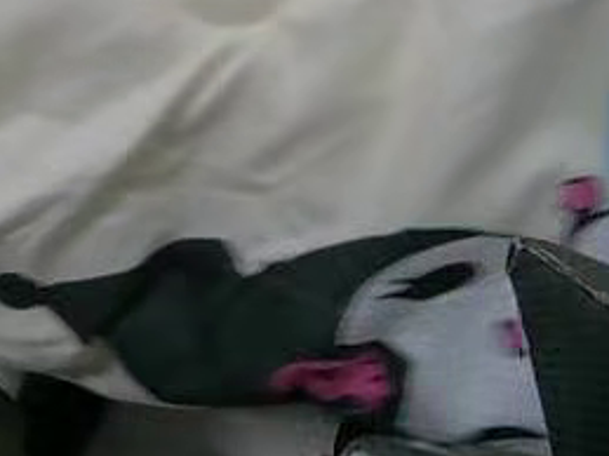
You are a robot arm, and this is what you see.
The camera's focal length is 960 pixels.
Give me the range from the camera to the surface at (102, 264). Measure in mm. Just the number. 222
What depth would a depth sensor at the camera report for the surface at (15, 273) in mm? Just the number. 222
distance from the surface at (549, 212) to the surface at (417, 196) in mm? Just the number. 26
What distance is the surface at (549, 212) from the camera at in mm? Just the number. 201
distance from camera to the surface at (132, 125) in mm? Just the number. 201
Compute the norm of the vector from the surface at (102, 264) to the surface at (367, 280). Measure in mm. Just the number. 61
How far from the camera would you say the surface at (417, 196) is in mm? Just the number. 200
